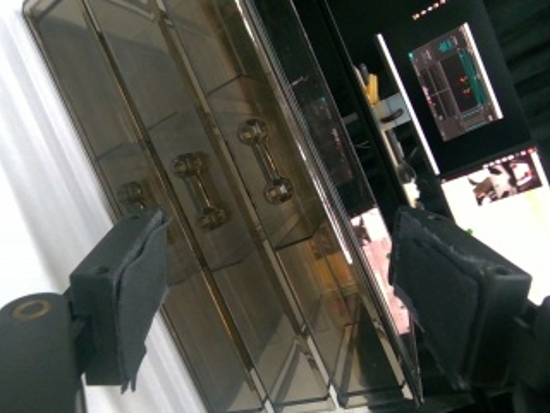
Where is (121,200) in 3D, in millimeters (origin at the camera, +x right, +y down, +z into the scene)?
(-75, -3, 176)

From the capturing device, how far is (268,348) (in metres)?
0.173

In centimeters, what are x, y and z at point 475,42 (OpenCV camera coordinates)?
(72.5, -59.8, 140.9)

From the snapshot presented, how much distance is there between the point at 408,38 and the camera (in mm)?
1465

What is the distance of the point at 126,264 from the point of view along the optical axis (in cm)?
7.1

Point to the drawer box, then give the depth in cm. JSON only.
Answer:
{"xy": [143, 104], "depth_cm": 16.5}

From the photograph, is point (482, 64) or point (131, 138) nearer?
point (131, 138)

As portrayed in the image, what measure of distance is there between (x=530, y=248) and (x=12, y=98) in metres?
1.787

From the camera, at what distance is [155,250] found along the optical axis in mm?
87

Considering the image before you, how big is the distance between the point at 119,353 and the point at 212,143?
0.352 ft

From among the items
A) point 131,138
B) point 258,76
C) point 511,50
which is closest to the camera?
point 258,76

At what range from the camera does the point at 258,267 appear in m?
0.165

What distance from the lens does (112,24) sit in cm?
16.1

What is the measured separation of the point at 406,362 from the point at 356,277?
0.040 meters

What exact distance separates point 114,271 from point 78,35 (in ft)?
0.489

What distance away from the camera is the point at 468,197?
5.054 feet

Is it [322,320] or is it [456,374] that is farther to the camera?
[322,320]

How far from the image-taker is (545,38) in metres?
1.610
